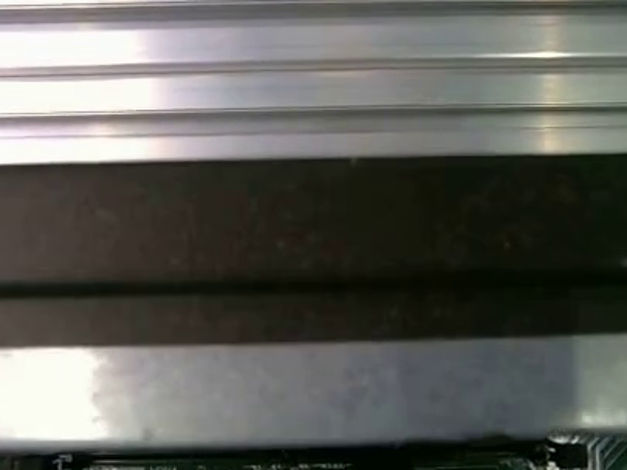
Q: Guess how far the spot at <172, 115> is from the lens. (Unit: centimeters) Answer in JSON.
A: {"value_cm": 22.0}
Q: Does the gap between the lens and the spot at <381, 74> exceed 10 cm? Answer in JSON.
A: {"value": true}
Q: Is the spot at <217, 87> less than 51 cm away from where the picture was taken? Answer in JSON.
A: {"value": true}
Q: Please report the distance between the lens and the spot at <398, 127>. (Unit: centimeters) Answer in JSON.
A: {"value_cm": 21.6}
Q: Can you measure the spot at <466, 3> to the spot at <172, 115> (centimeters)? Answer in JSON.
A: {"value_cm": 11.2}
